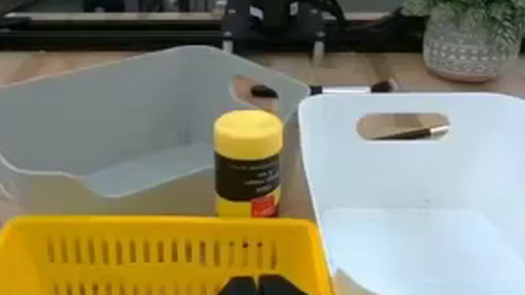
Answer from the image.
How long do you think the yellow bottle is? 0.052 metres.
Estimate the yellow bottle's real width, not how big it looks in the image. 0.030 metres.
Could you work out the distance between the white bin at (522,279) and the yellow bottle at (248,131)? 0.182 metres.
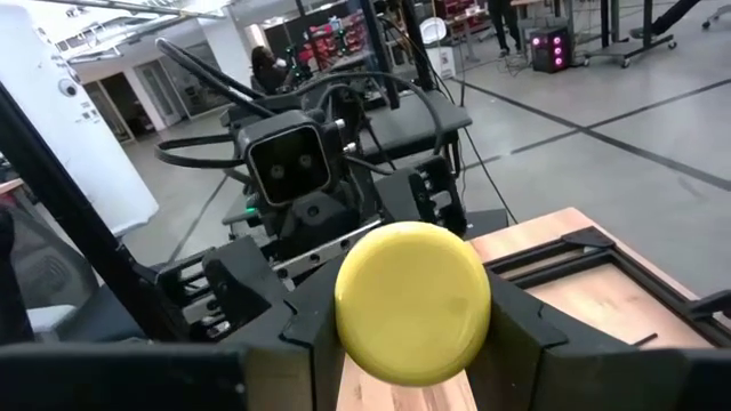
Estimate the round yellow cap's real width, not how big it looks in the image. 0.032 metres.
